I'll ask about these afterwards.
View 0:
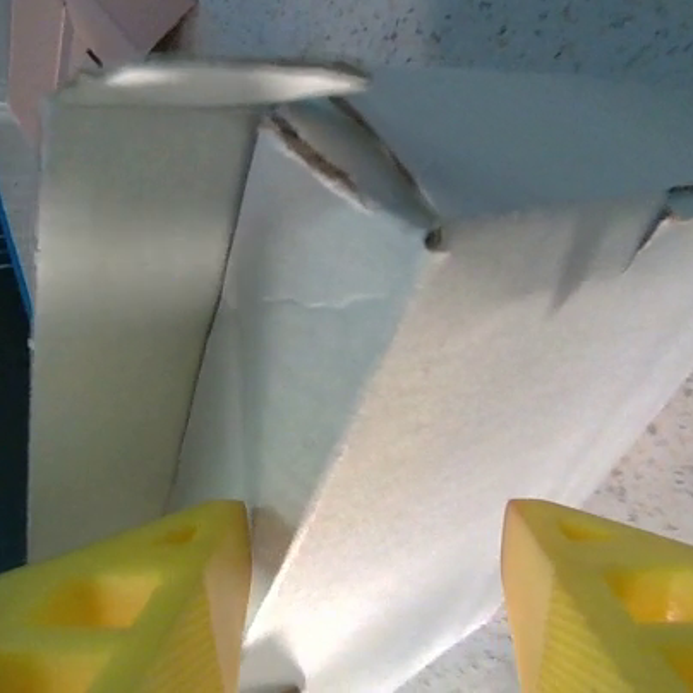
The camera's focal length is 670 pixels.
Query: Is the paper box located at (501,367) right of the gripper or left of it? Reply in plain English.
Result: Confirmed: right.
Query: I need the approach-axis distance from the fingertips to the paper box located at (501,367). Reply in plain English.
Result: 0.7 cm ahead.
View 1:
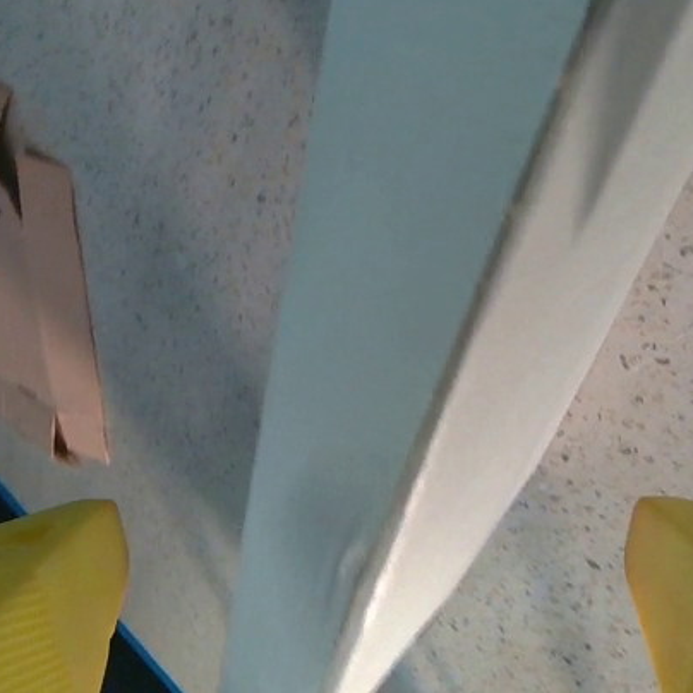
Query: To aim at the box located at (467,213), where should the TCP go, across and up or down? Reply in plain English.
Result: Slide 0.8 cm to the right and 5.1 cm up.
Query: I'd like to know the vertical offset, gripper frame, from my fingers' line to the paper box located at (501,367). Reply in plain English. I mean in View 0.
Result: Roughly 2.3 cm up.
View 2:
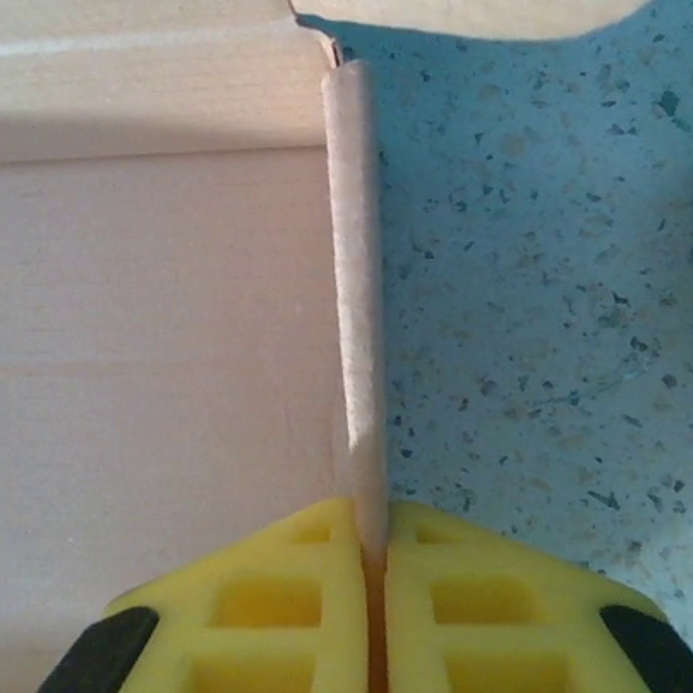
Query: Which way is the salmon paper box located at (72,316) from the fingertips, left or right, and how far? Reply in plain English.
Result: Roughly 5.5 cm to the left.
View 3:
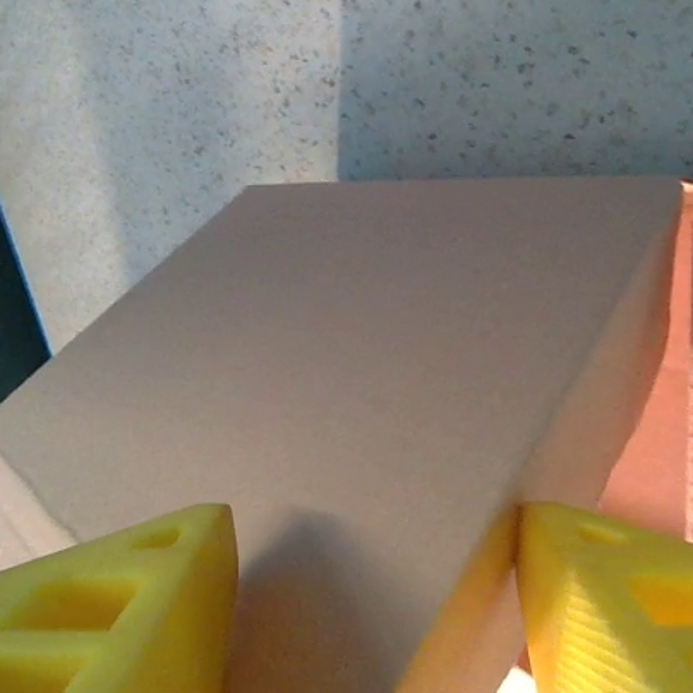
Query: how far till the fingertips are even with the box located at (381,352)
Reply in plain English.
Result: The box located at (381,352): 3.8 cm.
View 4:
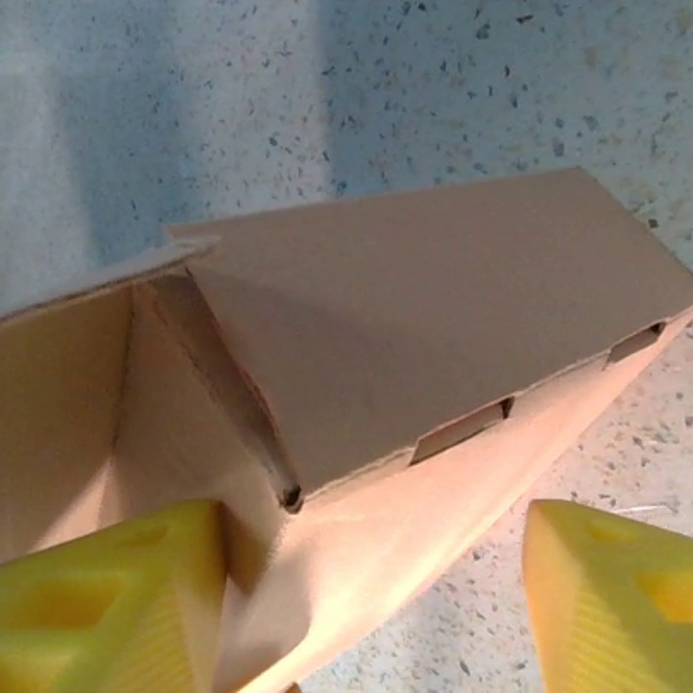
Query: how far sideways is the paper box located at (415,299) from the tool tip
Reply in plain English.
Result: It comes to 0.6 cm to the right.
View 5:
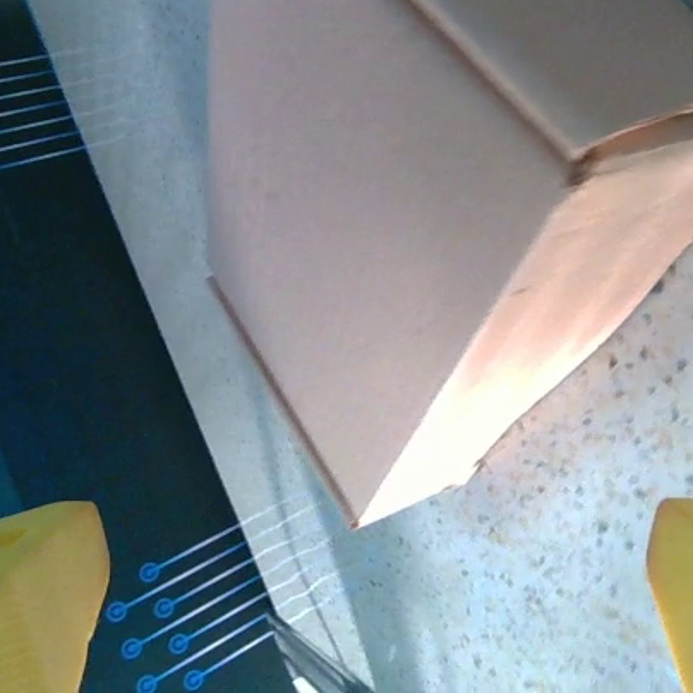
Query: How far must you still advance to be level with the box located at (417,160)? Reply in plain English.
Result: 3.0 cm more.
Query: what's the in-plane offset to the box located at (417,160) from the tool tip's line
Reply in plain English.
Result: Roughly 0.6 cm to the right and 4.5 cm up.
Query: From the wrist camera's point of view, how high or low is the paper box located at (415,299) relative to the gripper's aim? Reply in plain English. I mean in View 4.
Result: 2.7 cm up relative to the gripper axis.
